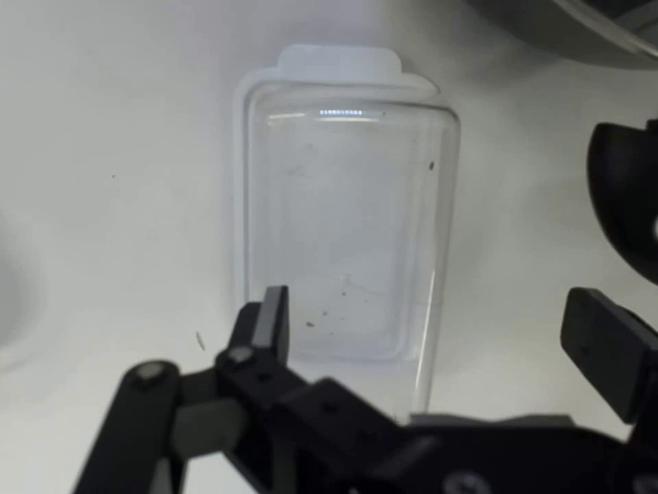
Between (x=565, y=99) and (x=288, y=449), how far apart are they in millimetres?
230

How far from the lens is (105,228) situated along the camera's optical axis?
282 mm

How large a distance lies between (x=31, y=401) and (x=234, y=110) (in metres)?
0.23

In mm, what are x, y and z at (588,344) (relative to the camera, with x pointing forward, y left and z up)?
(147, -76, -29)

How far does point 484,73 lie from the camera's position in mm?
249

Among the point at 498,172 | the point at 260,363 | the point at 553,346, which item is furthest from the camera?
the point at 553,346

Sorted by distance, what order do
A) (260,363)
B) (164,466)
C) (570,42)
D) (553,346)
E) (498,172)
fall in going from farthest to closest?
(553,346)
(498,172)
(570,42)
(260,363)
(164,466)

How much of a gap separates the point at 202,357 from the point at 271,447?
21.7 cm

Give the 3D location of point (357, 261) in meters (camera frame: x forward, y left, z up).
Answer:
(0.281, -0.016, -0.008)

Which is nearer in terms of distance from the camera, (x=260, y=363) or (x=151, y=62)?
(x=260, y=363)

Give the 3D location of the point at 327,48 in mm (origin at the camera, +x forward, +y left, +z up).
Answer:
(247, 1, 97)

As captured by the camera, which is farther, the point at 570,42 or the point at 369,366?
the point at 369,366

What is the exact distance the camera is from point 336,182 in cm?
26.8

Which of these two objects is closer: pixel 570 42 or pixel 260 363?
pixel 260 363

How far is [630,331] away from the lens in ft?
0.42

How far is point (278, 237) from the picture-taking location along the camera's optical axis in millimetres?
278

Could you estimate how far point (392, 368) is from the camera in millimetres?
301

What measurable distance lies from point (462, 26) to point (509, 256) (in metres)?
0.12

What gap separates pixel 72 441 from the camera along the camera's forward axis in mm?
328

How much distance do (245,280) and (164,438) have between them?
19.8 centimetres

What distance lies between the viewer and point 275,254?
282mm

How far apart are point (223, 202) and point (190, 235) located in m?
0.03

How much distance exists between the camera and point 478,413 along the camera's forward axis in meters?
0.31
